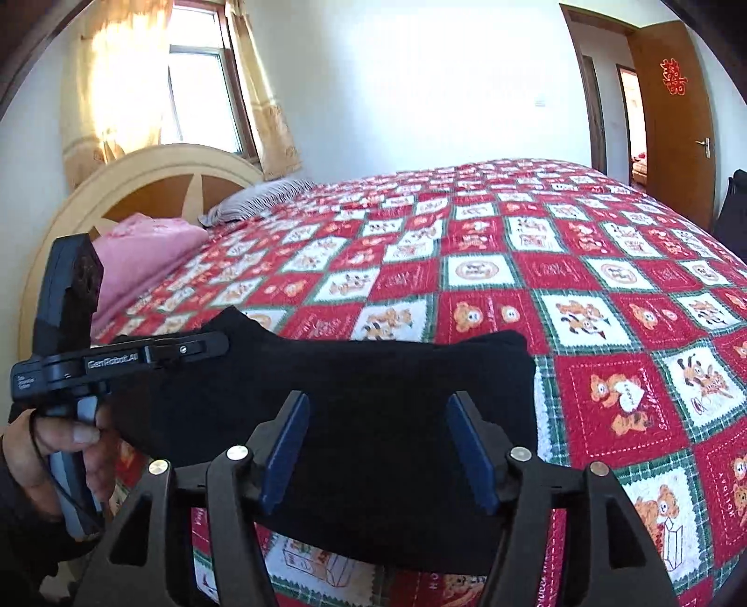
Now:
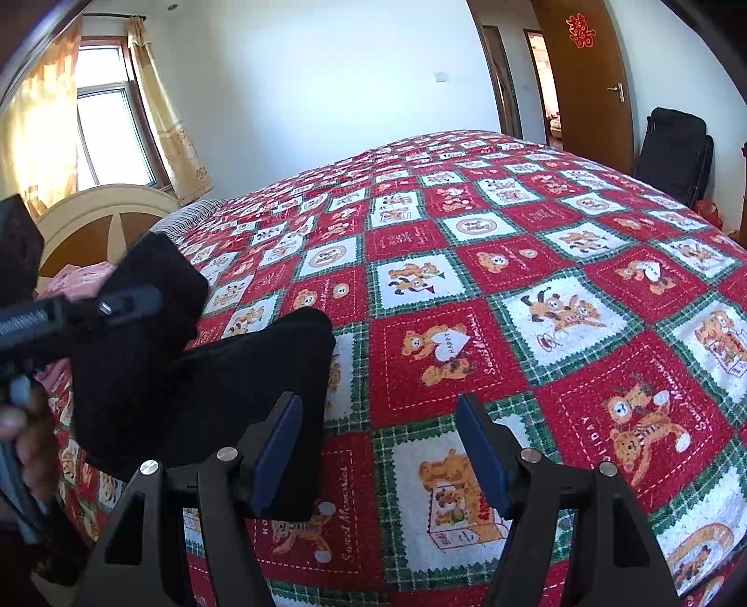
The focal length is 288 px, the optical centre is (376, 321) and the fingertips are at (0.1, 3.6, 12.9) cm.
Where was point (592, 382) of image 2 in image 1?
[726, 445]
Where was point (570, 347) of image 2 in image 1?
[713, 413]
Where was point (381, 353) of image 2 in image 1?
[572, 395]
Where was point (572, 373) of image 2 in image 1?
[715, 436]
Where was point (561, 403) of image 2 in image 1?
[708, 460]
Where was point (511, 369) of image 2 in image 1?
[677, 427]
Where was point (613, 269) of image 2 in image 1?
[732, 345]
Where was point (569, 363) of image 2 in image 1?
[713, 427]
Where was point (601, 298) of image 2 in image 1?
[727, 372]
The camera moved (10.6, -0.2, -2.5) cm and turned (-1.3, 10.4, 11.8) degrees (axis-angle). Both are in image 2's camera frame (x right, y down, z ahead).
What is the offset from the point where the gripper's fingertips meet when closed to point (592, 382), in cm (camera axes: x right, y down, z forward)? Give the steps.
Match in image 1: (726, 445)
Lens distortion: too large to triangulate
Depth ≈ 12.4 cm
Right of the camera ≈ 12.1 cm
Down from the camera ≈ 3.4 cm
From the fingertips = (right, down, depth) - fingertips = (12.1, 3.4, 12.4) - (0.1, 3.6, 12.9) = (12.0, -0.2, -0.5) cm
Between the fingers? no
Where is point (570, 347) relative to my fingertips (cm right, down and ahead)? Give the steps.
Match in image 1: (713, 413)
Lens distortion: too large to triangulate
Depth ≈ 14.8 cm
Right of the camera ≈ 12.0 cm
Down from the camera ≈ 1.6 cm
From the fingertips = (right, down, depth) - fingertips = (12.0, 1.6, 14.8) - (0.1, 3.6, 12.9) = (11.9, -2.0, 1.9) cm
Between the fingers? no
